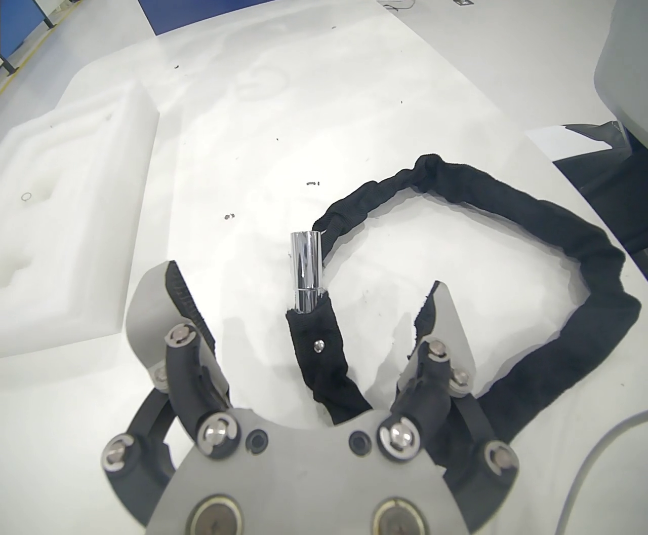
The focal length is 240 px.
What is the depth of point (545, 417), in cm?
12.0
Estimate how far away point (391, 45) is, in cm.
31.1
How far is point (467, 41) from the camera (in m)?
1.39
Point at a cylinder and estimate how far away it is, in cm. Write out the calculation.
Pixel: (305, 244)
Edge pixels: (293, 273), (322, 271)
Size in the image = sqrt((322 - 293)**2 + (273 - 271)**2) = 29 px
True size ~ 1.5 cm
Distance = focal length * true size / size in the image = 240 * 1.5 / 29 = 12.4 cm
